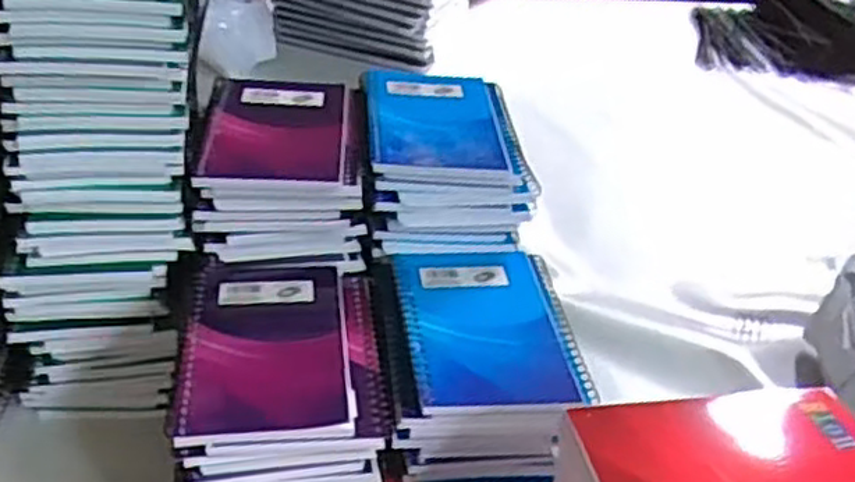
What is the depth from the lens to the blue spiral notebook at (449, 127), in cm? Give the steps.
Edge pixels: (363, 75), (516, 183)
Actual size across the line of sight ≈ 11.7 cm
Size in pixels = √((516 − 363)² + (183 − 75)²) = 187 px
Focal length ≈ 890 px
Distance from the camera = focal length × actual size / size in pixels = 890 × 11.7 / 187 = 55.7 cm
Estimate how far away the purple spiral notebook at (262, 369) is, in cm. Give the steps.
Edge pixels: (171, 409), (356, 409)
Actual size across the line of sight ≈ 9.4 cm
Size in pixels = 356 − 171 = 185 px
Distance from the camera = focal length × actual size / size in pixels = 890 × 9.4 / 185 = 45.2 cm
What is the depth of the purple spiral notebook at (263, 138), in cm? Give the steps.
Edge pixels: (204, 132), (348, 132)
Actual size across the line of sight ≈ 8.6 cm
Size in pixels = 348 − 204 = 144 px
Distance from the camera = focal length × actual size / size in pixels = 890 × 8.6 / 144 = 53.2 cm
